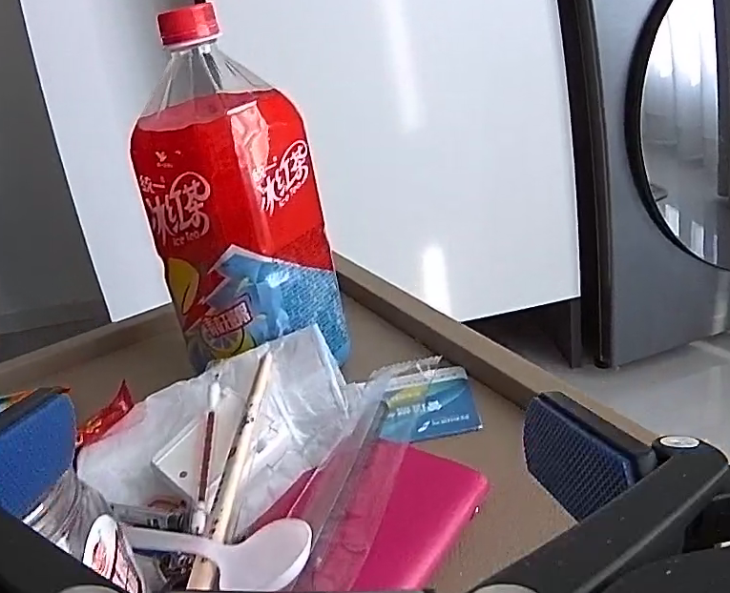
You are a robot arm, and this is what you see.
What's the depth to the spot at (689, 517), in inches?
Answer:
roughly 3.2 inches
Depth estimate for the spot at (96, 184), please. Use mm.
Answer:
roughly 1030 millimetres
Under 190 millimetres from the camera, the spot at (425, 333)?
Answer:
no
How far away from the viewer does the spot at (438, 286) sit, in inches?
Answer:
roughly 41.0 inches
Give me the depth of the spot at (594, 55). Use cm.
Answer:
roughly 87.1 centimetres
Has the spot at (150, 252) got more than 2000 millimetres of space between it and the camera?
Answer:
no
